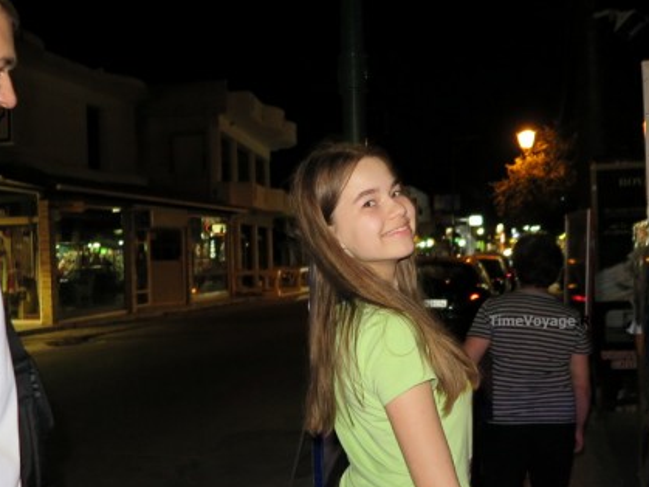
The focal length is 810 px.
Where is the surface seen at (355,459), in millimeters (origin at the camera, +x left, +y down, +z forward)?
(-74, 526, 1967)

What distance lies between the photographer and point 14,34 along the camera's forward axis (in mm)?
1554

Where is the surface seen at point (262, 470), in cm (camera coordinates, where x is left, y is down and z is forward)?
(57, 207, 731)

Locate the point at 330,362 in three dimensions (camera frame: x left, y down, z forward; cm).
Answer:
(-1, 29, 201)

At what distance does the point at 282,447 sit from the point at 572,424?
4.19m

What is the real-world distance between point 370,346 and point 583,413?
3253 millimetres

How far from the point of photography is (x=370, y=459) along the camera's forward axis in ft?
6.29

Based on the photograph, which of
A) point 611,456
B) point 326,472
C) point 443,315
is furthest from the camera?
point 443,315

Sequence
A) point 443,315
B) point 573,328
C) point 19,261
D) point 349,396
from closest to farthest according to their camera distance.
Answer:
point 349,396 < point 573,328 < point 443,315 < point 19,261

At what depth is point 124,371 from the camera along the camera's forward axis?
12.9 metres

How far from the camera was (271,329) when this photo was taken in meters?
19.2

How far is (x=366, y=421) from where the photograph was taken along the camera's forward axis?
6.18 ft

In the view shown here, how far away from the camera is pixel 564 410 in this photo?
4.45 metres

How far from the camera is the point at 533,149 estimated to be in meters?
22.4

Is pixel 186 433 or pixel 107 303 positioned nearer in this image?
pixel 186 433

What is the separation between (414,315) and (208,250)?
29.6 meters

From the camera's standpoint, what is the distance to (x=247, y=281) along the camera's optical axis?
3453 centimetres

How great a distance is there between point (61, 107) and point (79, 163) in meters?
1.90

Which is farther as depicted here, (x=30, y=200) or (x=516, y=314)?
(x=30, y=200)

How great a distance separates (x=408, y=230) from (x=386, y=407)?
50cm

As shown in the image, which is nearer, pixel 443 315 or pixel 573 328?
pixel 573 328

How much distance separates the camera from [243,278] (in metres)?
34.2

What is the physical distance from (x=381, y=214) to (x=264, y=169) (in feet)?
124
